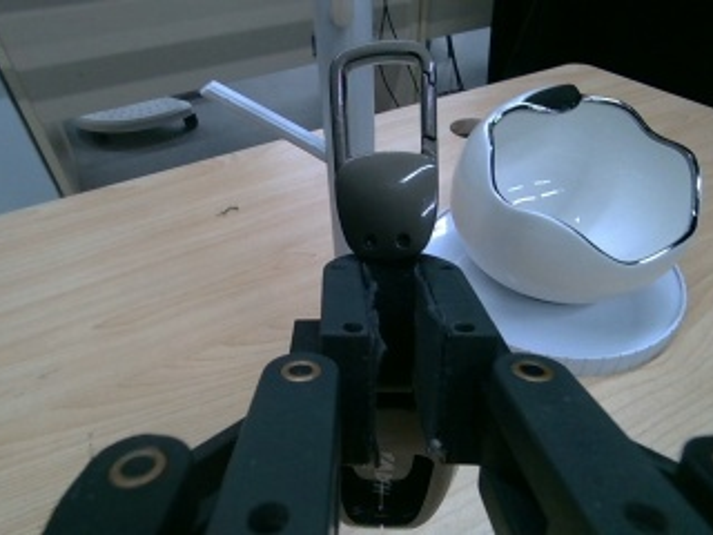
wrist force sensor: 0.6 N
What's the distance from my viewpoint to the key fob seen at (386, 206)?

approximately 11.0 cm

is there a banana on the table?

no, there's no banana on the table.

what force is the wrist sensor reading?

0.6 N

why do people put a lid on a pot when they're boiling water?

the lid keeps heat in so the water boils faster.

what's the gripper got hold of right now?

a grey-brown fob with a metal clip

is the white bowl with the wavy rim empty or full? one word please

empty

